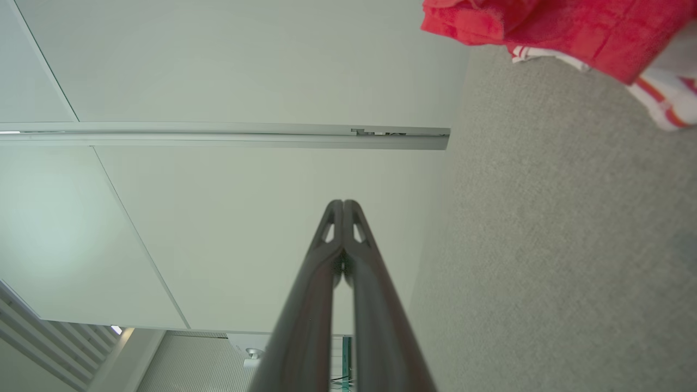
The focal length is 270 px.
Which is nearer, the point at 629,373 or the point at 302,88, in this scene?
the point at 629,373

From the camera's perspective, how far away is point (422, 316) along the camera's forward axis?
47.5 centimetres

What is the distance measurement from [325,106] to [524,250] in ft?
1.842

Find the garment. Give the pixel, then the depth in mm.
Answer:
(572, 28), 104 mm

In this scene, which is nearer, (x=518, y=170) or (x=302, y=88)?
(x=518, y=170)

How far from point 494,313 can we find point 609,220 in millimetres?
140

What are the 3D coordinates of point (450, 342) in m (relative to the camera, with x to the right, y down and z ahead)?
(0.131, 0.190, 0.334)

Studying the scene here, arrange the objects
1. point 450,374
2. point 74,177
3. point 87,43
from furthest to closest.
point 74,177 > point 87,43 > point 450,374

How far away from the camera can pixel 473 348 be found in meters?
0.273

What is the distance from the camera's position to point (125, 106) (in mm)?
664

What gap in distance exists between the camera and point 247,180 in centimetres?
78.6

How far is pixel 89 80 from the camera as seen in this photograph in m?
0.624

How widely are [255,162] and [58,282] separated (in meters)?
1.058

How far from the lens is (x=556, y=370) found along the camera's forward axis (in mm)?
165

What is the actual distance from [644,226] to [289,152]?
69.5cm

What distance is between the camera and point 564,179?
16.3cm

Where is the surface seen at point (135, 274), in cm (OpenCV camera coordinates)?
(-81.9, 31.9, 101.2)

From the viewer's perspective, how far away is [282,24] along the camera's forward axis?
1.836ft
